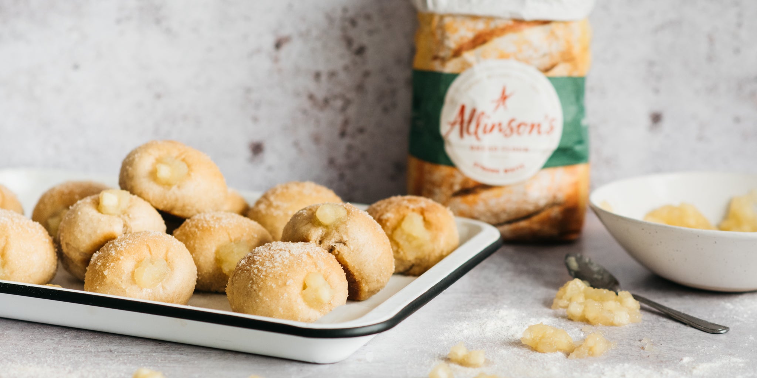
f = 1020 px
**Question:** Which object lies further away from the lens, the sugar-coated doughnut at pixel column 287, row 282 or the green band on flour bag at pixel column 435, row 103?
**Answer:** The green band on flour bag

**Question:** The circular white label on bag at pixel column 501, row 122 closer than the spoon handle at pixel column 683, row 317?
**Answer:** No

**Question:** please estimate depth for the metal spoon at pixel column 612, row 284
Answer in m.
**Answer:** Around 0.603 m

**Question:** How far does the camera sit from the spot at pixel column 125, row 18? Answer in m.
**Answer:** Around 0.774 m

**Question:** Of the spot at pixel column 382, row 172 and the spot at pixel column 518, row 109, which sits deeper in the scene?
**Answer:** The spot at pixel column 382, row 172

